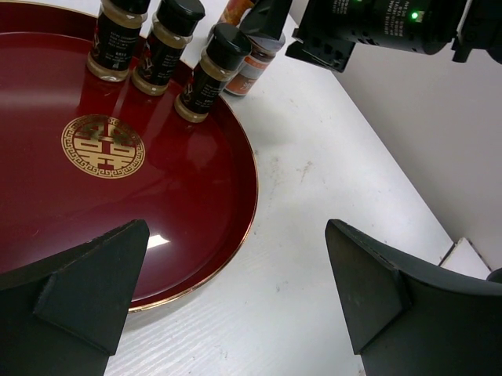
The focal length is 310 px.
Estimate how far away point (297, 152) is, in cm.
44.6
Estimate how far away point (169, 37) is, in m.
0.281
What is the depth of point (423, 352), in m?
0.070
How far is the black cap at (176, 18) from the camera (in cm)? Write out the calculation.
Physical size ~ 4.1 cm
Edge pixels: (157, 18), (202, 18)
Size in the image = 202 - 157 = 45 px
Depth = focal length * physical size / size in the image = 310 * 4.1 / 45 = 28.2 cm
